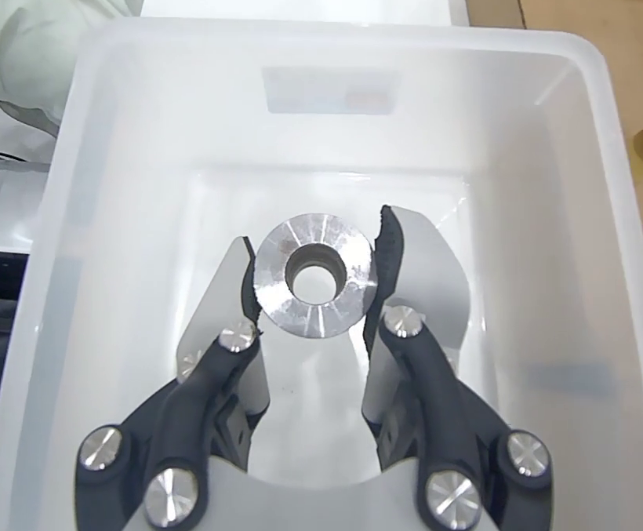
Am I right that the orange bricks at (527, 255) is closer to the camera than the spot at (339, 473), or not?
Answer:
The camera can't see the orange bricks from here.
Tell me the distance from the camera to the spot at (276, 379).
Answer:
That's 20.0 cm.
Find the translucent plastic bin. Give the pixel, then the depth in cm.
Answer:
(327, 32), 13.4 cm
